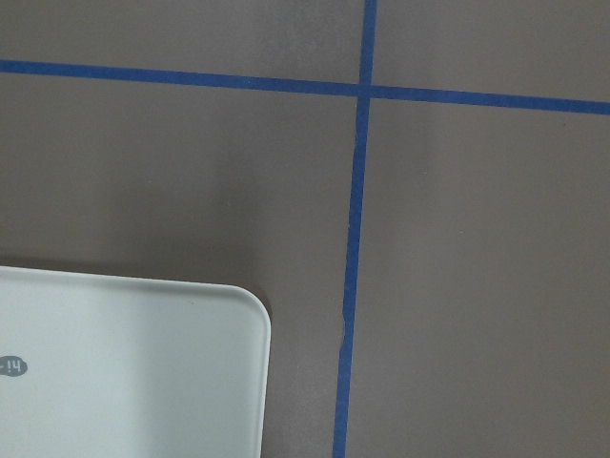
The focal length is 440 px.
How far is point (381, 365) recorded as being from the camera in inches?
13.97

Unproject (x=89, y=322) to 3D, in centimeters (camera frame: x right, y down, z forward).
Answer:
(-17.1, 7.5, 34.8)

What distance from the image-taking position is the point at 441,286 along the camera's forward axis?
35.5 centimetres

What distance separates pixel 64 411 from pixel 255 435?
6.05 inches

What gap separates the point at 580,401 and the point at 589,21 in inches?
12.18

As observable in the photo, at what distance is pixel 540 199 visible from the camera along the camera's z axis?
1.166 feet

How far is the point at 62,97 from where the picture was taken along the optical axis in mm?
352

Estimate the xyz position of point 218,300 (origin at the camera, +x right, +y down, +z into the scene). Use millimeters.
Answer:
(-69, 58, 349)

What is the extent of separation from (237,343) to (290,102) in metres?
0.197

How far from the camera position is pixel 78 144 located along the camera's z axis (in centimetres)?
35.2

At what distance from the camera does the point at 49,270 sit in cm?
35.0

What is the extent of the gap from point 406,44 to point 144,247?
267 millimetres

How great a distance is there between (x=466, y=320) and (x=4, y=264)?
1.228 ft

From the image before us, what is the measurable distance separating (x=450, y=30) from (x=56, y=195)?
343 mm

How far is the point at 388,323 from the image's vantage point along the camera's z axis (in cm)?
35.5

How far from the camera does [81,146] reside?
352 millimetres

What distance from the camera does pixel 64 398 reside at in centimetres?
34.9

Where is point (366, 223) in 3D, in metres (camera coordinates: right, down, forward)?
(0.049, -0.003, 0.354)
